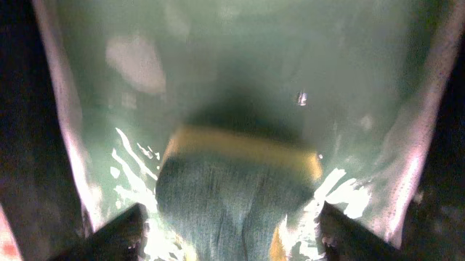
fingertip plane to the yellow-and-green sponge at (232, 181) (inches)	0.3
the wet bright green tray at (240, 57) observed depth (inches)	4.1
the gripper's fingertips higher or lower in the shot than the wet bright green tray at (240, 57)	lower
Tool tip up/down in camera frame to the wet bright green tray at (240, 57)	up
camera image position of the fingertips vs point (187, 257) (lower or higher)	higher
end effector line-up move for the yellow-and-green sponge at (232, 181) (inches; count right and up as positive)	(0.0, 0.4)
